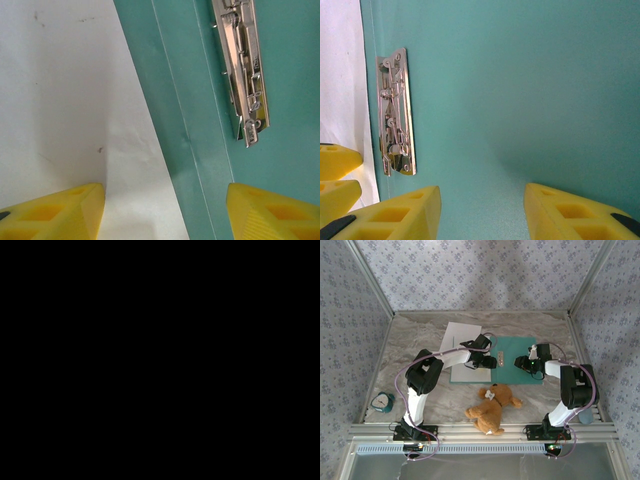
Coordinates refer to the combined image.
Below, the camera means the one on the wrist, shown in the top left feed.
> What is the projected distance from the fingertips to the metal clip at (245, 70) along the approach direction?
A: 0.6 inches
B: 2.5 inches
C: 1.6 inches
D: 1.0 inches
C
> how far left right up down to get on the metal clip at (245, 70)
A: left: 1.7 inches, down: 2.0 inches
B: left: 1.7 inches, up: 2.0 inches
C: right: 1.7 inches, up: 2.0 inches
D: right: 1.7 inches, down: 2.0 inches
C
